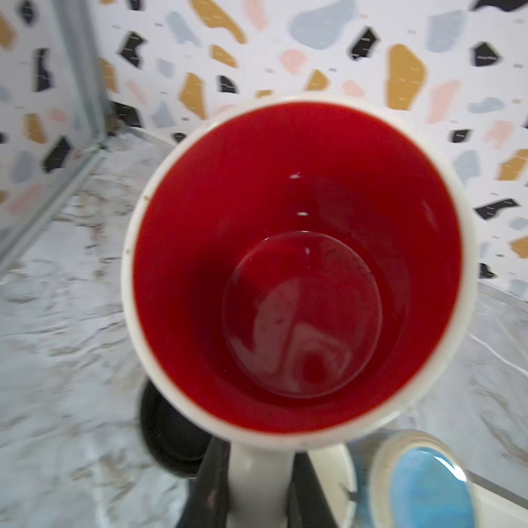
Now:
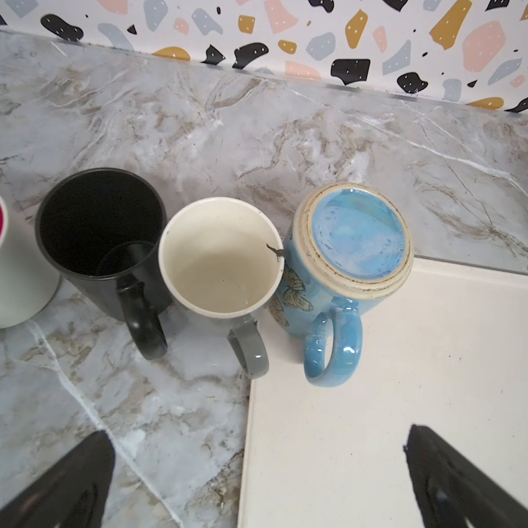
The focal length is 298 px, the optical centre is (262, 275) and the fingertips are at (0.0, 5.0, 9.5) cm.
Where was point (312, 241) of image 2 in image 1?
[388, 509]
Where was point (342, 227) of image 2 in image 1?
[423, 511]
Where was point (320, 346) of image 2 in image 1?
out of view
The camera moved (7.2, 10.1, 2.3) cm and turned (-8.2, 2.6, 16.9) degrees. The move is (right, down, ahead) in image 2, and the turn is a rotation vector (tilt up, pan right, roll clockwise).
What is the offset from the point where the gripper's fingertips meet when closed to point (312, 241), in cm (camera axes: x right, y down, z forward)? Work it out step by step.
In image 1: (388, 509)
Lens distortion: small, but non-square pixels can throw off triangulation
Depth by eye ~ 18.4 cm
Right of the camera = (x - centre x) * depth / focal length = (312 - 262) * 18.4 / 298 = 3.1 cm
Down from the camera = (y - centre y) * depth / focal length = (241 - 275) * 18.4 / 298 = -2.1 cm
From the fingertips = (right, down, depth) - fingertips = (3.1, -2.1, 18.4) - (0.0, 5.0, 9.5) = (3.1, -7.1, 8.9) cm
Would the fingertips close on that exact spot? no
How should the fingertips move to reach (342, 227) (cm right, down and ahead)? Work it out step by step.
In image 1: (423, 511)
Lens distortion: small, but non-square pixels can throw off triangulation
Depth by eye ~ 19.2 cm
Right of the camera ~ 5.2 cm
Down from the camera ~ -2.9 cm
From the fingertips = (right, down, depth) - fingertips = (5.2, -2.9, 19.2) - (0.0, 5.0, 9.5) = (5.2, -7.9, 9.7) cm
Would the fingertips close on that exact spot? no
